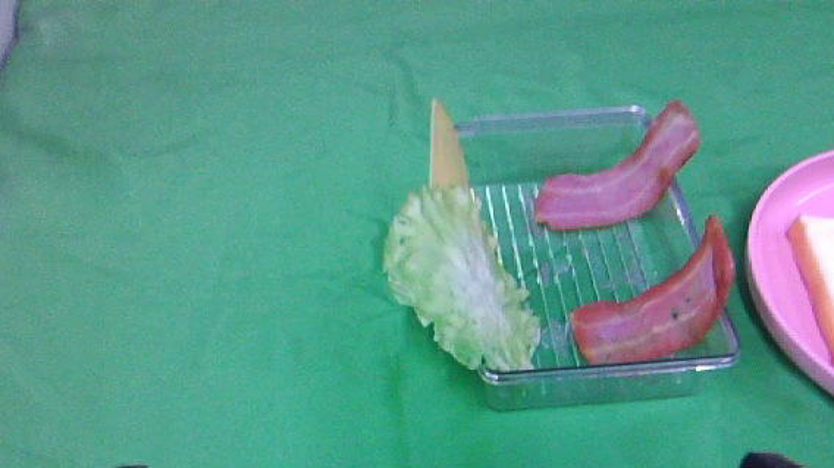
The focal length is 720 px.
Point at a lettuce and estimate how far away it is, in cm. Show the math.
Pixel: (444, 272)
Endpoints: (408, 197), (503, 370)
Size in the image = √((503 − 408)² + (370 − 197)²) = 197 px
True size ≈ 10.3 cm
Depth = focal length × true size ÷ size in the image = 720 × 10.3 ÷ 197 = 37.6 cm
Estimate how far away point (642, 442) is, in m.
0.393
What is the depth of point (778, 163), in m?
0.513
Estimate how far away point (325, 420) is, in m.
0.398
